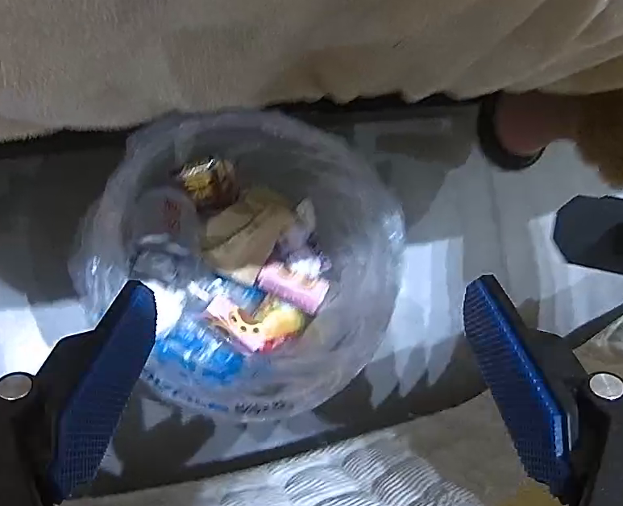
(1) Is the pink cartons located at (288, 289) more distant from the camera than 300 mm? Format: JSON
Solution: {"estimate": true}
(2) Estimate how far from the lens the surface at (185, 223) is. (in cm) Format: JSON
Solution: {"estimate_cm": 46.9}
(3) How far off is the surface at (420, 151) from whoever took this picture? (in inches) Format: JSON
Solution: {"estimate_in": 23.0}
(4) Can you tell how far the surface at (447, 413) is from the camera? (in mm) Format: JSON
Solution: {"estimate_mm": 452}
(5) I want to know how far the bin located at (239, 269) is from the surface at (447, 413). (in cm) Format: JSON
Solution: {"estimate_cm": 24.4}
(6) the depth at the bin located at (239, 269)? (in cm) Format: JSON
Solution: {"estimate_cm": 47.6}
